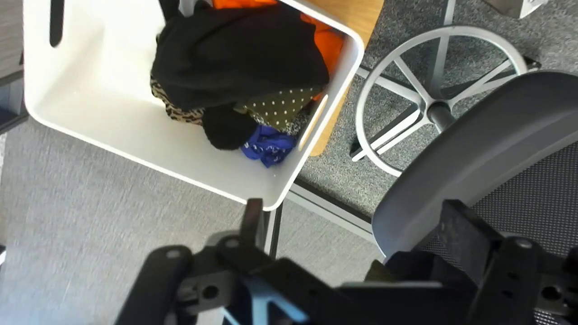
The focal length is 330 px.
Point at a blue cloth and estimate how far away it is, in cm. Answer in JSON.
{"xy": [269, 145], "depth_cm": 57.4}
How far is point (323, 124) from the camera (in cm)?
44.1
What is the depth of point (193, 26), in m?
0.450
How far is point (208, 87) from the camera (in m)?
0.484
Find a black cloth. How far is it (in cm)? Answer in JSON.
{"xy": [237, 54], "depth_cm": 44.9}
